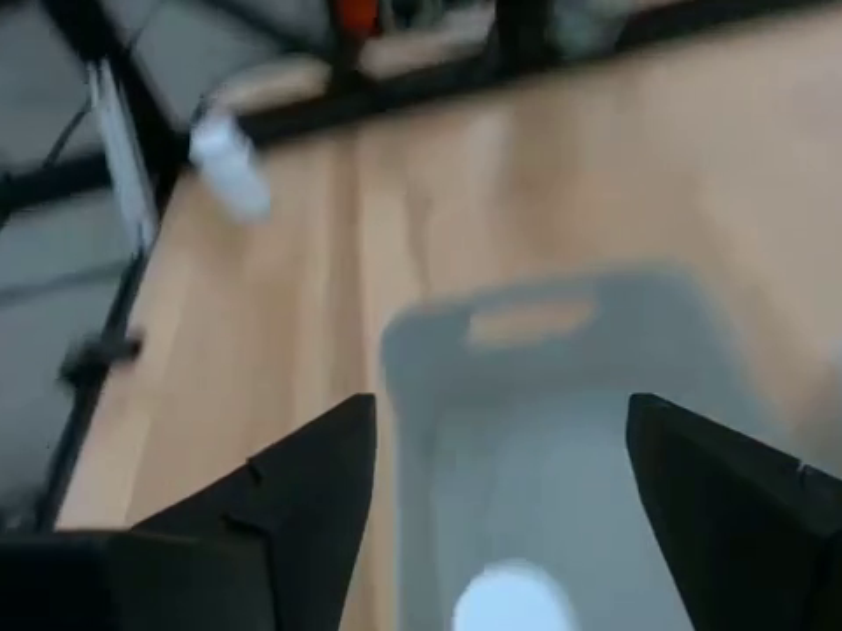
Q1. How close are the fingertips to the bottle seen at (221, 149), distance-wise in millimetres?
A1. Approximately 400 millimetres

